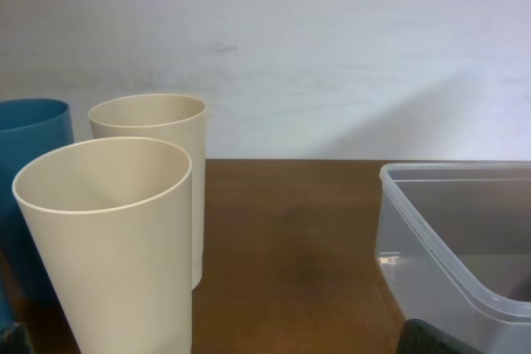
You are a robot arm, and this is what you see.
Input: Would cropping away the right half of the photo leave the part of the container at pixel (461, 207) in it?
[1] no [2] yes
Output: [1] no
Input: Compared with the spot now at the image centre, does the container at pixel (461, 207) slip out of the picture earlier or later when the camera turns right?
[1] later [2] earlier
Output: [1] later
